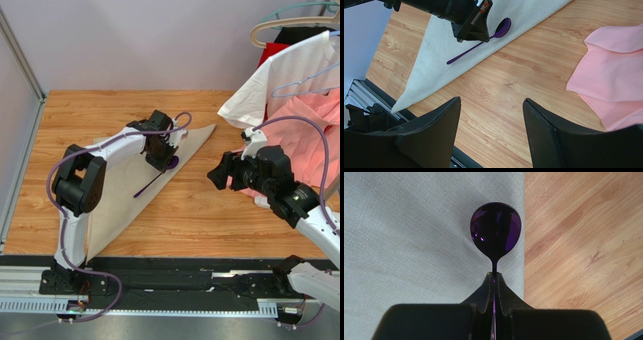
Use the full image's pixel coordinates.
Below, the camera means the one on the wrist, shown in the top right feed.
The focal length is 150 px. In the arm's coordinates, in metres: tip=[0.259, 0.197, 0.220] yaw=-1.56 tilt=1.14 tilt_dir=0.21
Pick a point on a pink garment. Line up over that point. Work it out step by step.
Pink garment: pixel (614, 70)
Where the gripper would land: (528, 109)
Error right in the picture ≈ 0.163 m
Error up in the picture ≈ 0.069 m
Picture right, in the arm's axes = (cos(yaw), sin(yaw)) = (cos(-1.56), sin(-1.56)) = (0.011, -1.000)
Picture up, in the arm's axes = (-sin(yaw), cos(yaw)) = (1.000, 0.011)
Move = error right × picture right + error up × picture up = 0.163 × (0.011, -1.000) + 0.069 × (1.000, 0.011) = (0.071, -0.162) m
Goal = tip + move = (0.259, 0.197) + (0.071, -0.162) = (0.330, 0.035) m
Distance to move = √(0.071² + (-0.162)²) = 0.177 m
Lined up before moving (within 0.02 m)? 0.177 ≥ 0.02, so no
